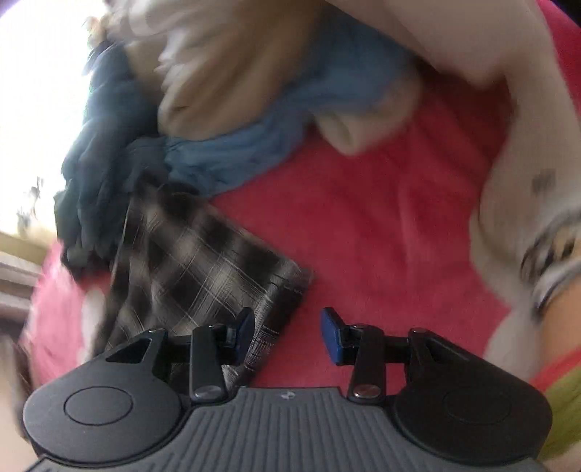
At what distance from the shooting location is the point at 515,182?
0.370 ft

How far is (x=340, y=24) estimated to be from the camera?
0.11m

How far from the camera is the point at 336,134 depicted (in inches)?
7.00

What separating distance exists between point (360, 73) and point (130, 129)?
22.3 centimetres

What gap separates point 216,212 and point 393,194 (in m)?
0.14

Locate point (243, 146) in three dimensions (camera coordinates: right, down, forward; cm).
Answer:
(-3.5, -7.5, 19.0)

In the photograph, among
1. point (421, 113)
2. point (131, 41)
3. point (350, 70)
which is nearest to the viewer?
point (350, 70)

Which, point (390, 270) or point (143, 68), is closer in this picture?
point (390, 270)

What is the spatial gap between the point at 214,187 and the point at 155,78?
14.2 cm

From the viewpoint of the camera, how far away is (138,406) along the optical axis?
0.145ft

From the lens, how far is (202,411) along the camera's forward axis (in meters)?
0.05

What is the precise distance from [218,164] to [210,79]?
76 millimetres

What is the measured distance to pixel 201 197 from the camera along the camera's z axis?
9.33 inches

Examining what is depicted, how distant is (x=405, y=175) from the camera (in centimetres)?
16.1

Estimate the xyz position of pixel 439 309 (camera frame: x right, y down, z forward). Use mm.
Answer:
(84, 35, 130)

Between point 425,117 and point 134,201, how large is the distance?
276 millimetres

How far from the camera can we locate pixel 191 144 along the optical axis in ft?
0.66

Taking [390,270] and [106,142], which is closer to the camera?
[390,270]

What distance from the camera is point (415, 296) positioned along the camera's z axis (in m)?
0.14

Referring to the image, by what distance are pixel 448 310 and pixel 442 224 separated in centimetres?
5.1

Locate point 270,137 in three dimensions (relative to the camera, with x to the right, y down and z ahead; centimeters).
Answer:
(-1.4, -7.8, 18.1)

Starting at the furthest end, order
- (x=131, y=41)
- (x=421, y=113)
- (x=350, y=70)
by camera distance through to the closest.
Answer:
1. (x=131, y=41)
2. (x=421, y=113)
3. (x=350, y=70)

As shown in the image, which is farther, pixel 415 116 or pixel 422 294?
pixel 415 116
